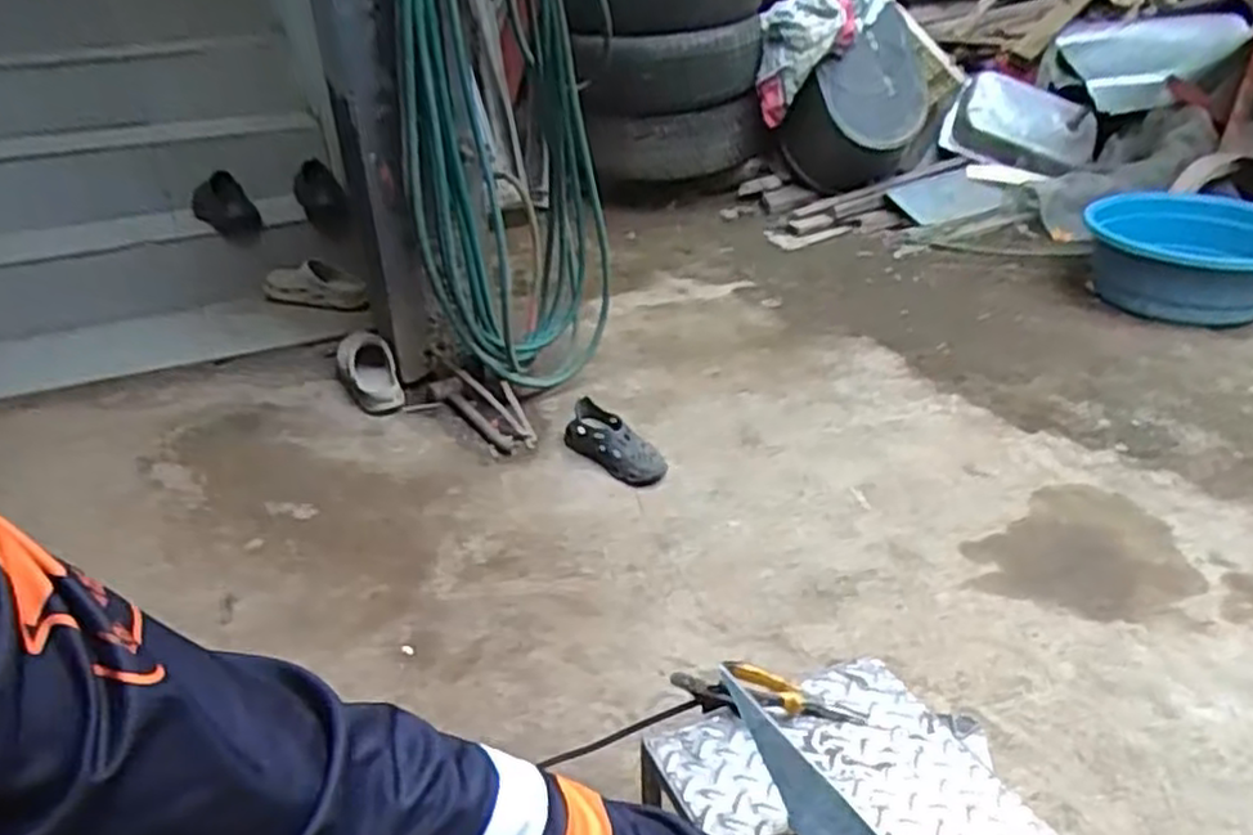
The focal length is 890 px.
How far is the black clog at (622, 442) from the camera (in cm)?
191.8
